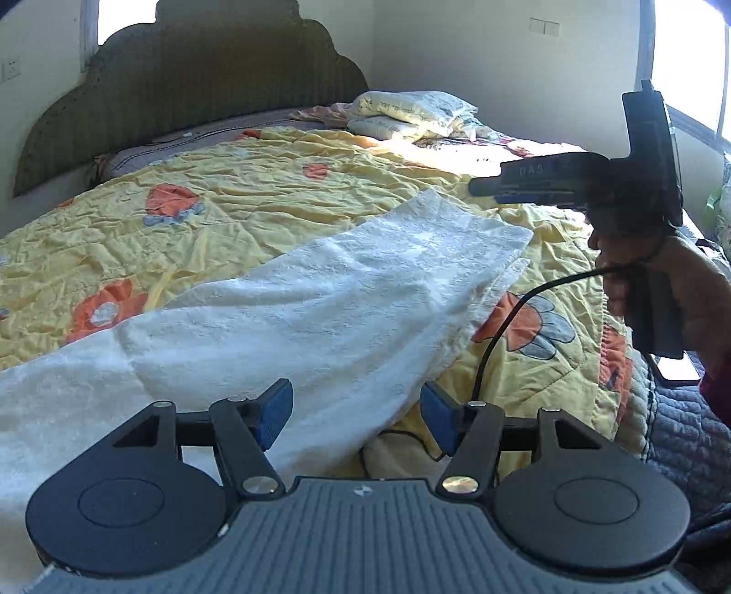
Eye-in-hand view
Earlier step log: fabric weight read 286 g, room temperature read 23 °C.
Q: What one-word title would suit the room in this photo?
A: Bedroom
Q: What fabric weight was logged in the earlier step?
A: The logged fabric weight was 286 g.
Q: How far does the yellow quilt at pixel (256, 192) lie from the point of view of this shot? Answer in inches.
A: 19.3 inches
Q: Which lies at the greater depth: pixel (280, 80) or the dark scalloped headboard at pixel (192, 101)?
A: pixel (280, 80)
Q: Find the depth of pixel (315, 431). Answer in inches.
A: 6.9 inches
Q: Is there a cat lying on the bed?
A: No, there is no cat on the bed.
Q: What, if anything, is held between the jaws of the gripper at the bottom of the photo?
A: Nothing is held between its jaws, which are open.
